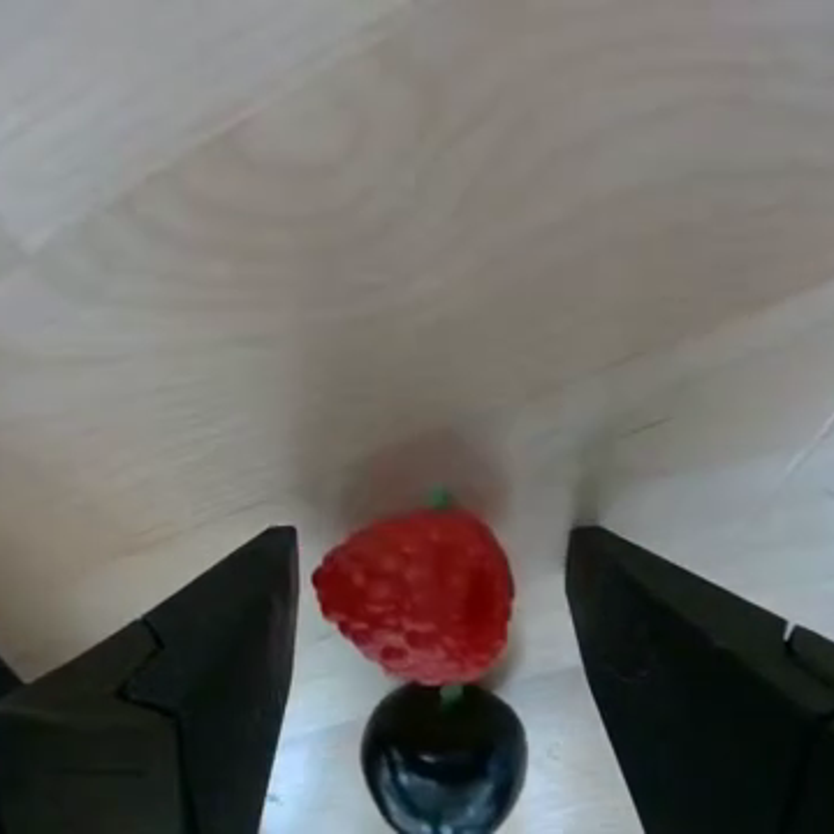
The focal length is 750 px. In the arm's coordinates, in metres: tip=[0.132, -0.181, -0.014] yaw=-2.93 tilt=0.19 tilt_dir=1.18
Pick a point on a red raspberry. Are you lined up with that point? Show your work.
Red raspberry: pixel (415, 594)
Going straight down, the gripper lands at: (416, 555)
Offset right in the picture ~ 0.000 m
Offset up in the picture ~ 0.001 m
Picture right, in the arm's axes = (cos(yaw), sin(yaw)) = (cos(-2.93), sin(-2.93)) = (-0.978, -0.210)
Picture up, in the arm's axes = (-sin(yaw), cos(yaw)) = (0.210, -0.978)
Move = offset right * picture right + offset up * picture up = 0.000 * (-0.978, -0.210) + 0.001 * (0.210, -0.978) = (0.000, -0.001) m
Target = tip + move = (0.132, -0.181) + (0.000, -0.001) = (0.132, -0.182) m
Length of the move = sqrt(0.000**2 + (-0.001)**2) = 0.001 m
Lined up (within 0.02 m)? 0.001 < 0.02, so yes
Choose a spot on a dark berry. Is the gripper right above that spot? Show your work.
Dark berry: pixel (443, 758)
Going straight down, the gripper lands at: (416, 555)
Offset right in the picture ~ 0.006 m
Offset up in the picture ~ -0.031 m
Picture right, in the arm's axes = (cos(yaw), sin(yaw)) = (cos(-2.93), sin(-2.93)) = (-0.978, -0.210)
Picture up, in the arm's axes = (-sin(yaw), cos(yaw)) = (0.210, -0.978)
Move = offset right * picture right + offset up * picture up = 0.006 * (-0.978, -0.210) + (-0.031) * (0.210, -0.978) = (-0.012, 0.029) m
Target = tip + move = (0.132, -0.181) + (-0.012, 0.029) = (0.120, -0.152) m
Length of the move = sqrt((-0.012)**2 + 0.029**2) = 0.031 m
Lined up (within 0.02 m)? 0.031 >= 0.02, so no
